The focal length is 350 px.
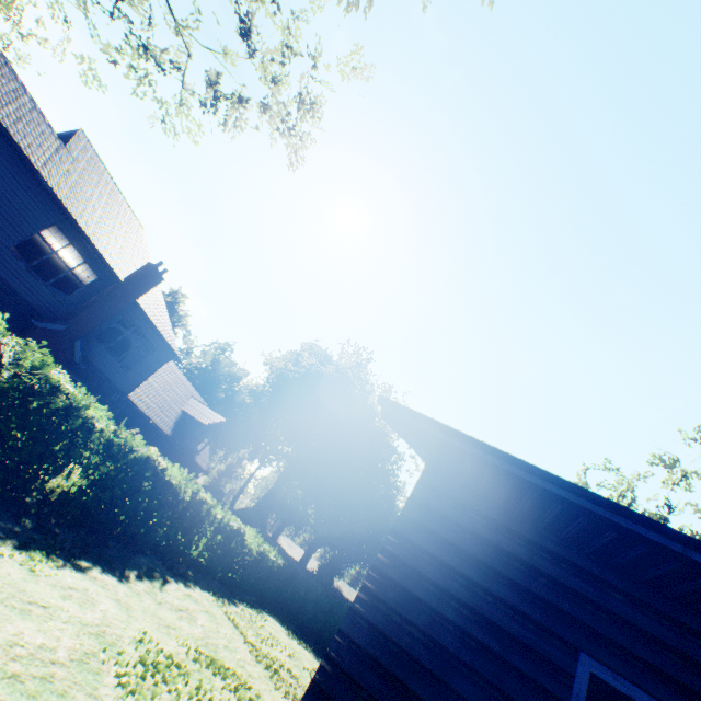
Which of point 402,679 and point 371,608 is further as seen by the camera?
point 371,608

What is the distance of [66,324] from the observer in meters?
15.5

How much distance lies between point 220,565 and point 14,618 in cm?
1227

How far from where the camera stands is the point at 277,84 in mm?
9711

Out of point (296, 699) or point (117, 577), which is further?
point (296, 699)

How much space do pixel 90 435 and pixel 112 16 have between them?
9.40 m

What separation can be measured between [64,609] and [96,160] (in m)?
21.3

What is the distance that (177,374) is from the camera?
90.1ft

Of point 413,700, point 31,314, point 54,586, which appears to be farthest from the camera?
point 31,314

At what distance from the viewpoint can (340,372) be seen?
51.2m

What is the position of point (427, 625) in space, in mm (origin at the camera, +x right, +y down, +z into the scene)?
(809, 2886, 3672)

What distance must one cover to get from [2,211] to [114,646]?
1554cm

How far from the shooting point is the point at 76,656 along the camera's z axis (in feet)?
16.1

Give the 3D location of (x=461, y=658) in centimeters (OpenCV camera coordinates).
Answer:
(110, 305, 347)

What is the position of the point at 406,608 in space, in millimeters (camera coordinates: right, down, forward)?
(610, 2790, 3791)

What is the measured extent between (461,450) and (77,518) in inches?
421

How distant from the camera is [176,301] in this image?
57.9 metres

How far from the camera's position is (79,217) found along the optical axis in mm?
15211

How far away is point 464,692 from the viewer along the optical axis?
3.31 metres

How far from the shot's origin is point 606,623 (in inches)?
138

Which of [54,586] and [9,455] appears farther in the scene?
[9,455]

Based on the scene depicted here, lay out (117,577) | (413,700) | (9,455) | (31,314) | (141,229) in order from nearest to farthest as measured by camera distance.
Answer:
(413,700)
(9,455)
(117,577)
(31,314)
(141,229)

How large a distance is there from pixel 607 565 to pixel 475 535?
1.36 m
